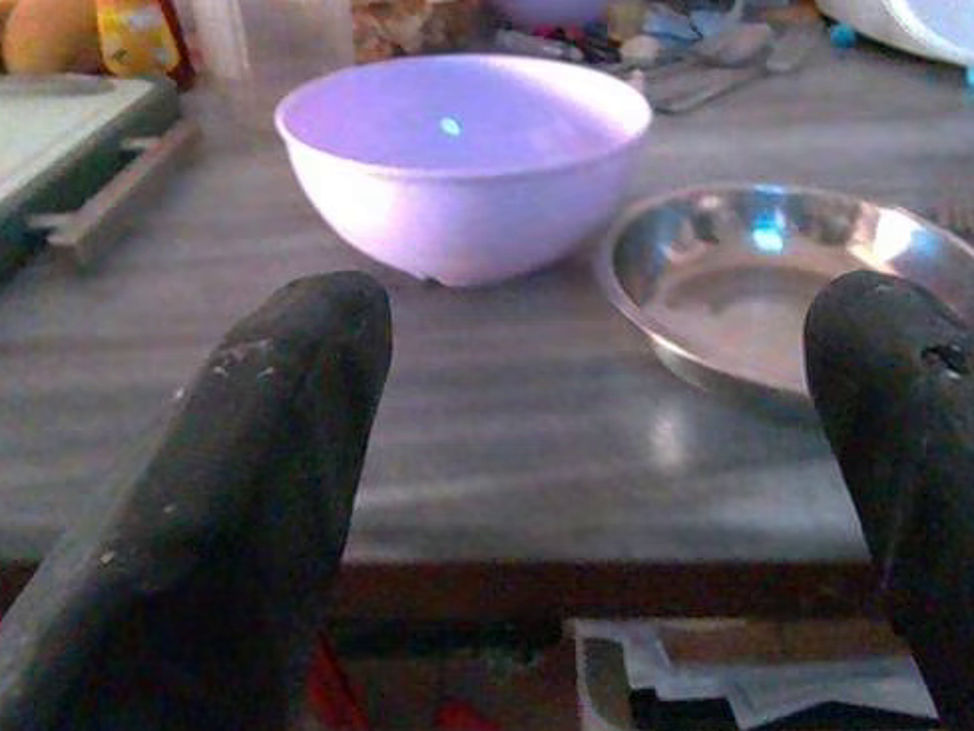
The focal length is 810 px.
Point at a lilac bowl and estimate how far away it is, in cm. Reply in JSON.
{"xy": [405, 142], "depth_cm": 36.2}
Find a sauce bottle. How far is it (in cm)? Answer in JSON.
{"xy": [142, 40], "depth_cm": 51.1}
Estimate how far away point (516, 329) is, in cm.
29.5
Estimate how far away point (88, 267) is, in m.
0.33
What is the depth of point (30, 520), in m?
0.22
